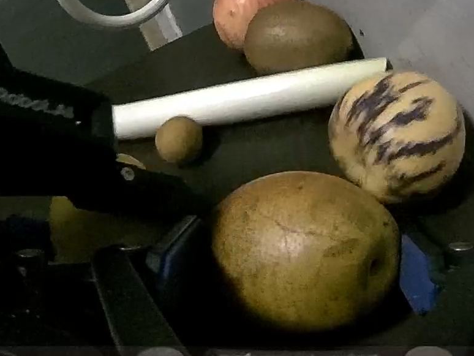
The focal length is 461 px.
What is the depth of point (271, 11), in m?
0.268
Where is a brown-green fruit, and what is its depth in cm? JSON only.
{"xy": [305, 248], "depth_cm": 11.1}
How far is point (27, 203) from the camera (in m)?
0.268
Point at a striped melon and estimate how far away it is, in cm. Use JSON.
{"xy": [397, 136], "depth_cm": 14.7}
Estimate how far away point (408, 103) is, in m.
0.153
